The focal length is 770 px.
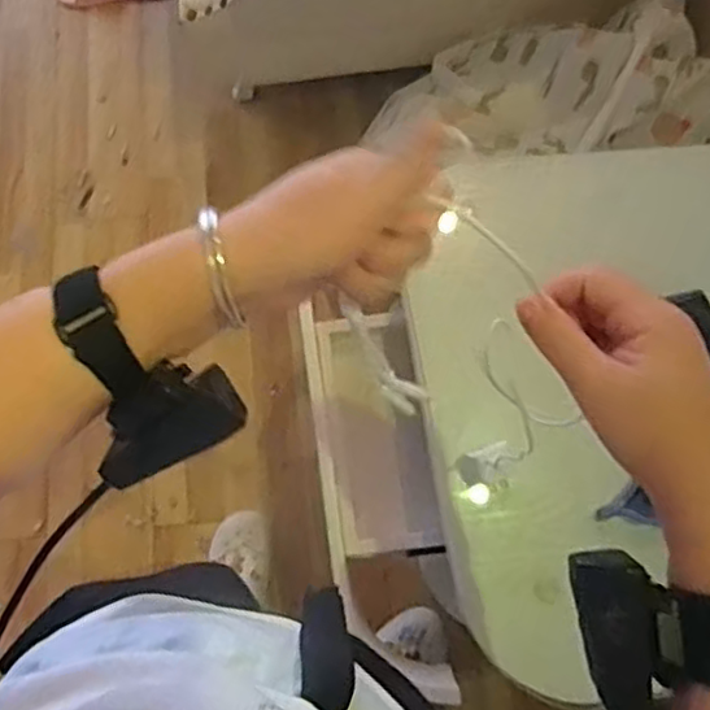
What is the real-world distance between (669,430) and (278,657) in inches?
10.71

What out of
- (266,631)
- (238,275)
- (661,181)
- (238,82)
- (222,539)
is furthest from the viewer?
(238,82)

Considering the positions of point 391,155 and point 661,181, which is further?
point 661,181

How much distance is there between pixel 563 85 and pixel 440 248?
46.5cm

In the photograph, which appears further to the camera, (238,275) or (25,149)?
(25,149)

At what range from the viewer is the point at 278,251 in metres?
0.344

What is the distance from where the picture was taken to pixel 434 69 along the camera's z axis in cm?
133.4

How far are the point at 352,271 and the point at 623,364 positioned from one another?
0.132 metres

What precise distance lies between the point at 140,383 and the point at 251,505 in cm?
112.7

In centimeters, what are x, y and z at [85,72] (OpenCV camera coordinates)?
(-60.0, -62.8, 159.7)

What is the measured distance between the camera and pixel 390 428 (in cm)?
105.1

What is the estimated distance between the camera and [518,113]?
126.6 cm

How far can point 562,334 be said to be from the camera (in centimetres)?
38.7

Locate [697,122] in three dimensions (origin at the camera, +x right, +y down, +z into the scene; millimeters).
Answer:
(520, -359, 1207)

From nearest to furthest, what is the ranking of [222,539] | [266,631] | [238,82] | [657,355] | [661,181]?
[657,355], [266,631], [661,181], [222,539], [238,82]

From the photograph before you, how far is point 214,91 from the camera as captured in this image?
1545 mm

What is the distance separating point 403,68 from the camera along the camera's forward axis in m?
1.491

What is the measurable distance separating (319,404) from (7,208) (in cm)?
94.0

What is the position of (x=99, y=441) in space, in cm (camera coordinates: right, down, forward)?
(-50.2, 16.7, 150.5)

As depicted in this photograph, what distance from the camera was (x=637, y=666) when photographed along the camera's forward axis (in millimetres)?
386

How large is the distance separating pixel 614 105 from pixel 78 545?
3.804ft

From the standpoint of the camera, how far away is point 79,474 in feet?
4.783

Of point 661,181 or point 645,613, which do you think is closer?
point 645,613
